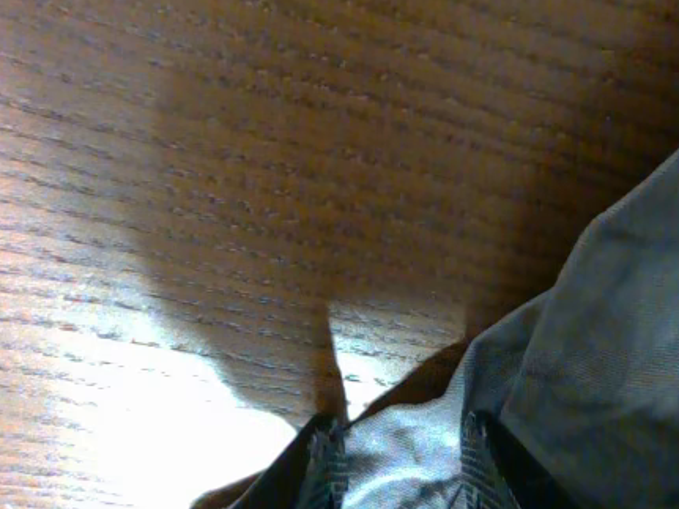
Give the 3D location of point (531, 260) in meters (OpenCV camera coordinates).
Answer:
(0.033, 0.001, 0.084)

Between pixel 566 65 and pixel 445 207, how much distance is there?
2.7 cm

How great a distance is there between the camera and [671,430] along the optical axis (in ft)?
0.29

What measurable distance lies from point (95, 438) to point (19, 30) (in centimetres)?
6.5

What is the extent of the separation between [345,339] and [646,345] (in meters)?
0.05

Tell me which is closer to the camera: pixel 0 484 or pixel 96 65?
pixel 96 65

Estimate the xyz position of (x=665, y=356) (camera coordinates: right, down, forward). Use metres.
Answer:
(0.057, 0.018, 0.083)

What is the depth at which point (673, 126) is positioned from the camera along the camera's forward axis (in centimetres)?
7.3

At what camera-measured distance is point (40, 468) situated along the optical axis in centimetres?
9.6

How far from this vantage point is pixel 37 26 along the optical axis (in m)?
0.07

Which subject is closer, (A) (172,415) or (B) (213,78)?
(B) (213,78)

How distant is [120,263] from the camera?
0.267 ft

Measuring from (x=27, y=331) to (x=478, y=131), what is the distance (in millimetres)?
76

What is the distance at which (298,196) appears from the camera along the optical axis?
78 mm

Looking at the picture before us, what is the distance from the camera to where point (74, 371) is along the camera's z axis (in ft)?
0.29

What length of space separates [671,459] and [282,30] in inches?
3.98

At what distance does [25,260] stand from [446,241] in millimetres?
63

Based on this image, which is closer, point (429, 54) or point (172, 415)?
point (429, 54)

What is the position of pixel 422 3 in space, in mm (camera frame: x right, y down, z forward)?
(11, -34, 68)

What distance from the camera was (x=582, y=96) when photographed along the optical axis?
0.07 metres

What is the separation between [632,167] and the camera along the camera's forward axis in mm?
77
